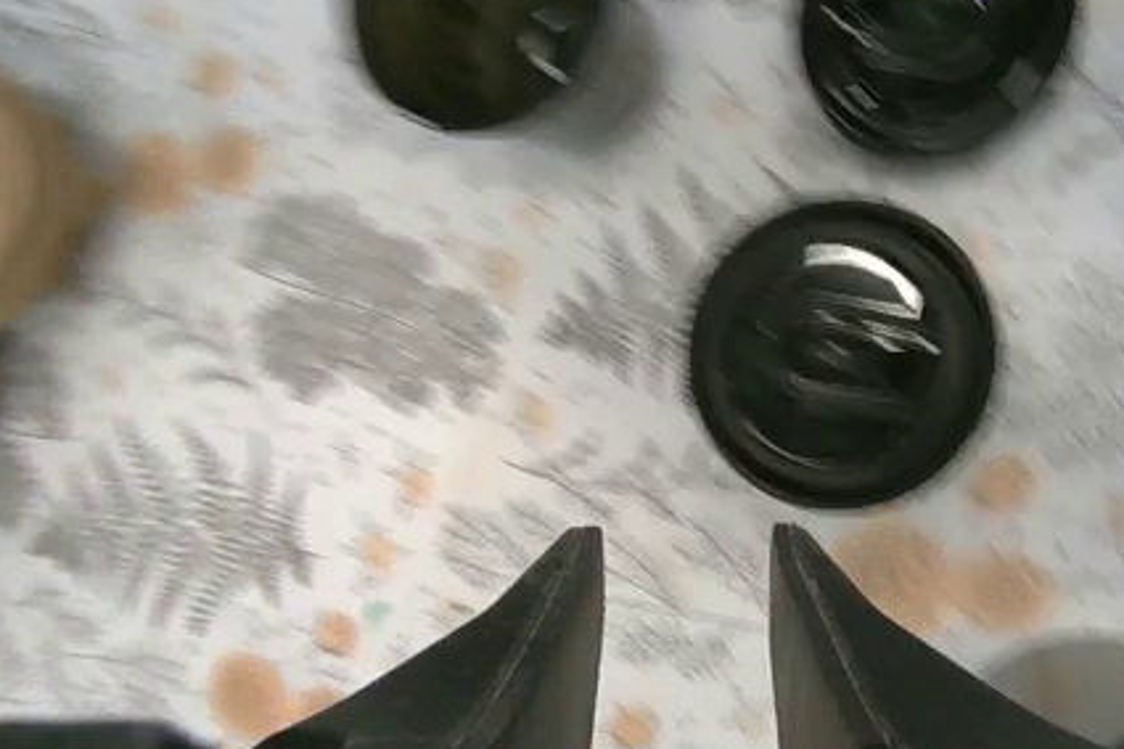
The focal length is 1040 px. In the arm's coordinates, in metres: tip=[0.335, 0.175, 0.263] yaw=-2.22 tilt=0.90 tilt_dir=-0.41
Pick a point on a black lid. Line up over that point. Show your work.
Black lid: at (842, 358)
Going straight down, the gripper lands at: (839, 484)
Error right in the picture ≈ 0.000 m
Error up in the picture ≈ 0.034 m
Picture right, in the arm's axes = (cos(yaw), sin(yaw)) = (cos(-2.22), sin(-2.22)) = (-0.605, -0.797)
Picture up, in the arm's axes = (-sin(yaw), cos(yaw)) = (0.797, -0.605)
Move = error right × picture right + error up × picture up = 0.000 × (-0.605, -0.797) + 0.034 × (0.797, -0.605) = (0.027, -0.021) m
Target = tip + move = (0.335, 0.175) + (0.027, -0.021) = (0.362, 0.154) m
Distance to move = √(0.027² + (-0.021)²) = 0.034 m
Lined up to begin with (within 0.02 m)? 0.034 ≥ 0.02, so no
